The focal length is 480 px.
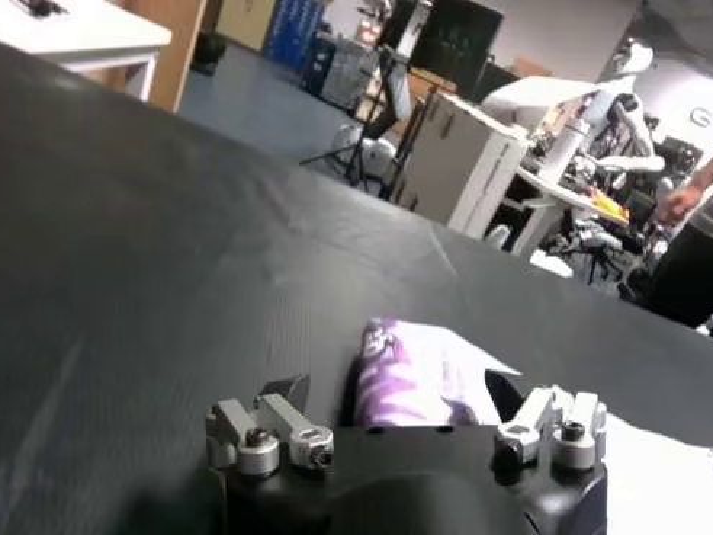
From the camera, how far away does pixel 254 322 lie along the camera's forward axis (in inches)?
10.73

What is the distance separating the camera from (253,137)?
3449 millimetres

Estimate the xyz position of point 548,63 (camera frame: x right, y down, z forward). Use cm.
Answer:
(252.0, -267.5, 611.1)

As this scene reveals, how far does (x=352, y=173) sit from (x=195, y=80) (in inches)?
70.95

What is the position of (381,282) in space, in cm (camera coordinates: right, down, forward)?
(2.0, 1.2, 37.7)

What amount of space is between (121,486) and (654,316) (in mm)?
662

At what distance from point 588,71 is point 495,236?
443.1cm

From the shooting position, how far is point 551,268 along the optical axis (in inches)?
111.27

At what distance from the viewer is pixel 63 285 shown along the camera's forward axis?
23.7 centimetres

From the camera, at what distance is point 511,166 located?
1.248 meters

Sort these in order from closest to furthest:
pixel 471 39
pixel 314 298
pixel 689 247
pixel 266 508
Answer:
pixel 266 508 → pixel 314 298 → pixel 689 247 → pixel 471 39

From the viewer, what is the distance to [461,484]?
0.459 feet

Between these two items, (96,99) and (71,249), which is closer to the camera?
(71,249)

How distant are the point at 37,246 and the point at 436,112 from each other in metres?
1.641

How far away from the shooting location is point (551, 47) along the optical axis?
19.731ft

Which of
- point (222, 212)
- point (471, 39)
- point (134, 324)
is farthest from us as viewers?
point (471, 39)

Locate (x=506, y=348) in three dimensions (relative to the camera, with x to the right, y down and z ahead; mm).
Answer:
(117, 63, 367)

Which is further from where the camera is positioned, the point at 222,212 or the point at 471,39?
the point at 471,39

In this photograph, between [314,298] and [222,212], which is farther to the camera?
[222,212]

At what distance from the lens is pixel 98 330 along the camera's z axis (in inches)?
8.71

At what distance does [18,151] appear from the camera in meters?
0.329

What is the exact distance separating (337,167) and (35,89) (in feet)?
10.596

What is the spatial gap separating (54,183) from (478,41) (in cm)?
201.9
